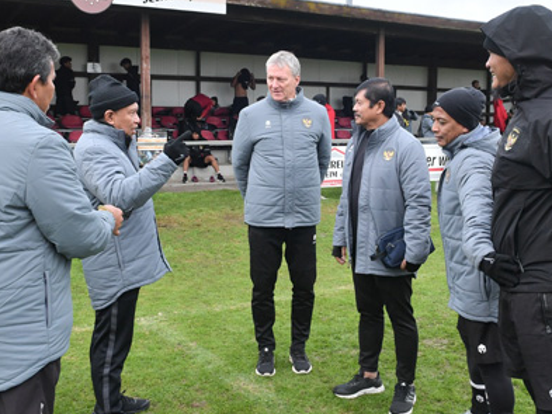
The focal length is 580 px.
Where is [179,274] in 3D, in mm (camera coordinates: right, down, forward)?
(-1056, 731, 6287)

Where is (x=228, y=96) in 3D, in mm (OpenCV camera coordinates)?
(-1260, -2923, 15095)

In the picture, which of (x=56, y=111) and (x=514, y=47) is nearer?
(x=514, y=47)

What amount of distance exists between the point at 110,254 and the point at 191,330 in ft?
6.11

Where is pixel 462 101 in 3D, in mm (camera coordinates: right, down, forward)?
(854, -485, 2705)

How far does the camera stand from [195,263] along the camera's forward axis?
677 cm

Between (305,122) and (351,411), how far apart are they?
1.76 meters

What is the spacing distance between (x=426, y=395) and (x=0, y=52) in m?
2.91

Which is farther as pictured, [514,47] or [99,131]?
[99,131]

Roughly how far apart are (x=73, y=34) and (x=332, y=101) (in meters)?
7.43

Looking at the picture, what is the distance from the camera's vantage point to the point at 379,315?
11.4ft

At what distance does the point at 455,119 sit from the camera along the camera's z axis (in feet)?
8.96

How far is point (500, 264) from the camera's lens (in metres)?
2.09

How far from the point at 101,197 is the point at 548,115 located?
1874 mm

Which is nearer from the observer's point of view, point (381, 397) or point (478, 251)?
point (478, 251)

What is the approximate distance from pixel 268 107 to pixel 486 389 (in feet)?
6.74

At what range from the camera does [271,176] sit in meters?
3.71

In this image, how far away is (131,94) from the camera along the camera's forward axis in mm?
2834

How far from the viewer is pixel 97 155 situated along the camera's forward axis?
8.94ft

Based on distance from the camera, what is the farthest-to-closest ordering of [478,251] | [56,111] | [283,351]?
[56,111] → [283,351] → [478,251]

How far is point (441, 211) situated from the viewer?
2839 millimetres

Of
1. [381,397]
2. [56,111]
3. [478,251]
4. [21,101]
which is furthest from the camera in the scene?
[56,111]

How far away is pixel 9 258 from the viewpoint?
173 cm
